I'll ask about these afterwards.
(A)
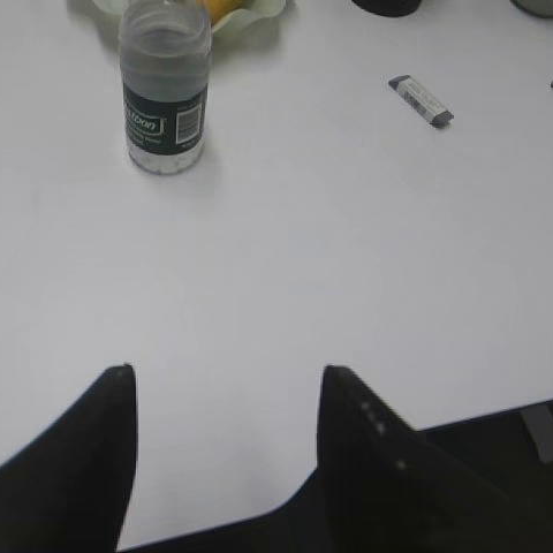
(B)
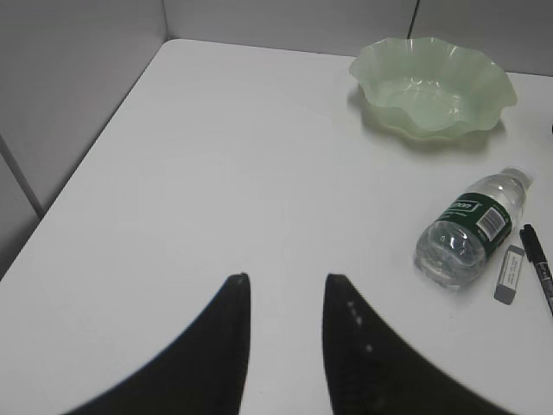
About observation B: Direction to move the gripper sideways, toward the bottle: right.
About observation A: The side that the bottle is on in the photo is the left.
